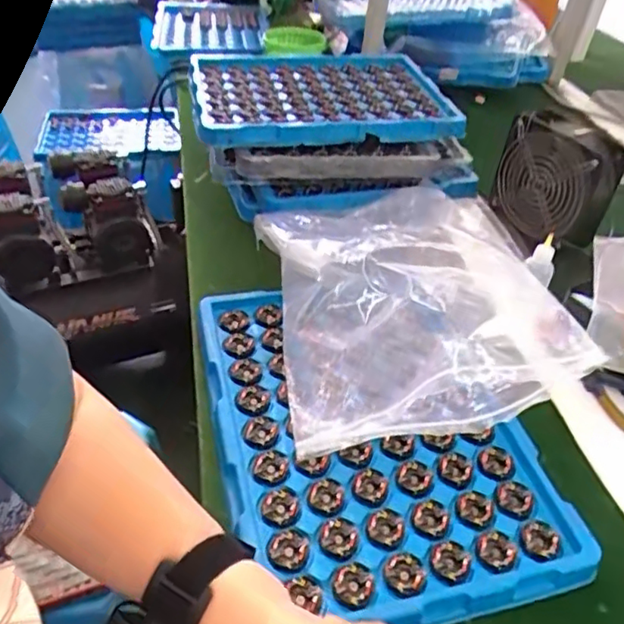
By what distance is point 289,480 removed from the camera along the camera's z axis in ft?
1.65

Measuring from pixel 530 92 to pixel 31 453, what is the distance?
1476 millimetres

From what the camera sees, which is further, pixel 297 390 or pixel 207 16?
pixel 207 16

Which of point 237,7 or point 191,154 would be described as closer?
point 191,154

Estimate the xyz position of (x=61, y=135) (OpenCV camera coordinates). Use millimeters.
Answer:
(-650, -459, 1519)

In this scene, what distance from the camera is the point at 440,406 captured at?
57.0 centimetres

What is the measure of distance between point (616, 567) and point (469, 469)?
13.3 cm

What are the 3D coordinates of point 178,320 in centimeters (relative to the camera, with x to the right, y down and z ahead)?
(-34.4, 2.2, 150.5)

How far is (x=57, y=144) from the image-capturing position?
151.1cm

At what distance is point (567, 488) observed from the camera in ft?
1.71

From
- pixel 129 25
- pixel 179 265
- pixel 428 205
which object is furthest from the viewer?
pixel 129 25

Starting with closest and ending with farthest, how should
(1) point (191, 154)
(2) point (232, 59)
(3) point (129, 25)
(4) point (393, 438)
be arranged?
(4) point (393, 438)
(1) point (191, 154)
(2) point (232, 59)
(3) point (129, 25)

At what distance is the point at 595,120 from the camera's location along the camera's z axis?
4.109 feet

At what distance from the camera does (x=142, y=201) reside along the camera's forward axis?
1284 mm

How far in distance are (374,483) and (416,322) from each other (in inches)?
7.43

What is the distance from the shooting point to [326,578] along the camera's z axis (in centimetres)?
43.8

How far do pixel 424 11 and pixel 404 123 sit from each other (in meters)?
0.48

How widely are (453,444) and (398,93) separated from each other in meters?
0.58

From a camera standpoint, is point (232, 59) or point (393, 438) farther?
point (232, 59)

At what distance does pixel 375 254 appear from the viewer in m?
0.61

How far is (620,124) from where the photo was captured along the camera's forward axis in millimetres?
1206

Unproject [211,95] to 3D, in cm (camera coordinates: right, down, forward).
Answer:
(-14.3, -30.7, 83.2)

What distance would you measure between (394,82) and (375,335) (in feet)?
1.58
